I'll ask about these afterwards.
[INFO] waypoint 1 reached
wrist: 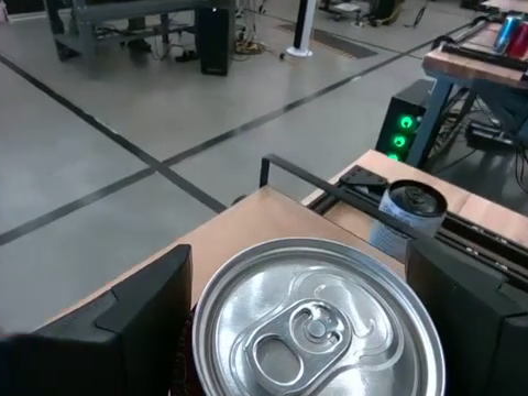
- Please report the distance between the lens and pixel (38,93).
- 2.70 m.
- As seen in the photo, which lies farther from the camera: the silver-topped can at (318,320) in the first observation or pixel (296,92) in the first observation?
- Pixel (296,92) in the first observation.
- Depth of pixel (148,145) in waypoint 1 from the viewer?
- 2.26 m.
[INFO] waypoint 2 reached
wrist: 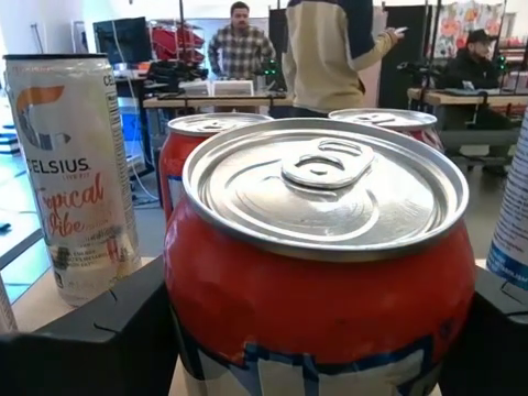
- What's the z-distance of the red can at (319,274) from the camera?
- 0.06 m.
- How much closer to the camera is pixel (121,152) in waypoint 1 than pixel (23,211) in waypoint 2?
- 0.65 m.
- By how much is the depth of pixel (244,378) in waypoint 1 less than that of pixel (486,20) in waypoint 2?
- 4.00 m.
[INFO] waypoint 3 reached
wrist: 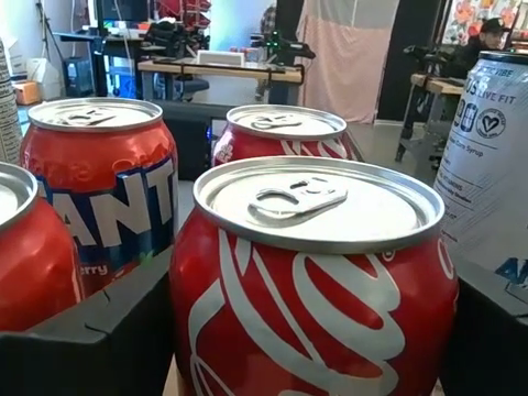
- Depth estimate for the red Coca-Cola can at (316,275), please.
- 0.06 m.
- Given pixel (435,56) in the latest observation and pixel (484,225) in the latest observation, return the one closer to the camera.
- Pixel (484,225) in the latest observation.
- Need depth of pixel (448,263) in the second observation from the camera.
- 0.06 m.
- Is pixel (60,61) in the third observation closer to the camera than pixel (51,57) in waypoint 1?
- No.
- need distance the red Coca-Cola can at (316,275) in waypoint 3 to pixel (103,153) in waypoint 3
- 0.11 m.
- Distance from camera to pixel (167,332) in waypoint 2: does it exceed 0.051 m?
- Yes.
